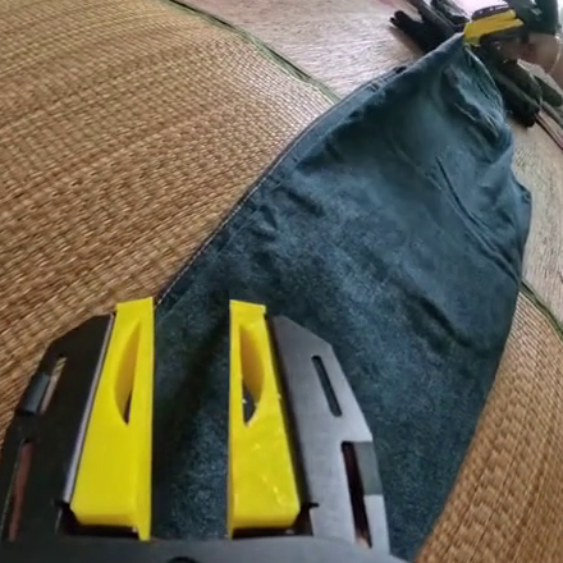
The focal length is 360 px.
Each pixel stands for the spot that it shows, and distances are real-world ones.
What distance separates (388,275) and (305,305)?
0.091 metres

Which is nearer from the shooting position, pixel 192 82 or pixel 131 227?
pixel 131 227

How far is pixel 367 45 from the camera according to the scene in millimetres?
719

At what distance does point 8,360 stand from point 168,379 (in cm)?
9.8

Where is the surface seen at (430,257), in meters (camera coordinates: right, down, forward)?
(0.147, -0.024, 0.348)

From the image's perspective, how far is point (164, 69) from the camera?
0.363 m

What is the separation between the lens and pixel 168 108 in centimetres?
32.7

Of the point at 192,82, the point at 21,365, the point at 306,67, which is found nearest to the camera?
the point at 21,365

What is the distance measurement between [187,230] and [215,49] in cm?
32.4

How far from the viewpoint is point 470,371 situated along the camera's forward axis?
0.302 meters

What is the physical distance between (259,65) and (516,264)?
41.8cm

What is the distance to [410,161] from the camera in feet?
1.421

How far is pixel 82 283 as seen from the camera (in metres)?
0.207

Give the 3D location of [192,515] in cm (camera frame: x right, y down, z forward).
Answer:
(-4.0, 12.1, 15.9)

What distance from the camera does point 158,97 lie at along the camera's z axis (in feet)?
1.082

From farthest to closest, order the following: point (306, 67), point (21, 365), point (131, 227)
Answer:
point (306, 67) → point (131, 227) → point (21, 365)

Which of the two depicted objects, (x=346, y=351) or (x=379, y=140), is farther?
(x=379, y=140)

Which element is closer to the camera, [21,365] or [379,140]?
[21,365]

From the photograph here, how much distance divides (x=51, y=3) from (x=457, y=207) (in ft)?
2.119

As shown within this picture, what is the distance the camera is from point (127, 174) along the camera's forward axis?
10.39 inches

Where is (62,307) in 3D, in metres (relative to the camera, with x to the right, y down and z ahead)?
(-0.134, 0.015, 0.194)

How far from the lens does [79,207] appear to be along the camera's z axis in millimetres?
232

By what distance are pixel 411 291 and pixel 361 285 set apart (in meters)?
0.052
